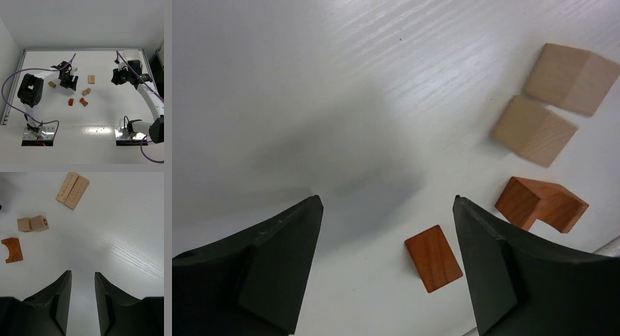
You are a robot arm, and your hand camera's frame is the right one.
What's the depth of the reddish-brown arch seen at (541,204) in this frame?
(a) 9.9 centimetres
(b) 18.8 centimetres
b
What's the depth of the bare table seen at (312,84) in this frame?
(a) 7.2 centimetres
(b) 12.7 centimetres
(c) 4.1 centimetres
b
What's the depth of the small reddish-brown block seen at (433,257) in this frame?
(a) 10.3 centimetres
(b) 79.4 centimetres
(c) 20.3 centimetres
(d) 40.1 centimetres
c
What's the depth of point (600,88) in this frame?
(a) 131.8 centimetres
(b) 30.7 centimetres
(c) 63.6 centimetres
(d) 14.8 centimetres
d
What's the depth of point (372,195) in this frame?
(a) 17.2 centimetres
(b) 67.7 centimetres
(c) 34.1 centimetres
a
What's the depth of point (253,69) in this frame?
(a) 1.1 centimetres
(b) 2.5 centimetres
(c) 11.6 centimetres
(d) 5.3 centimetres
c
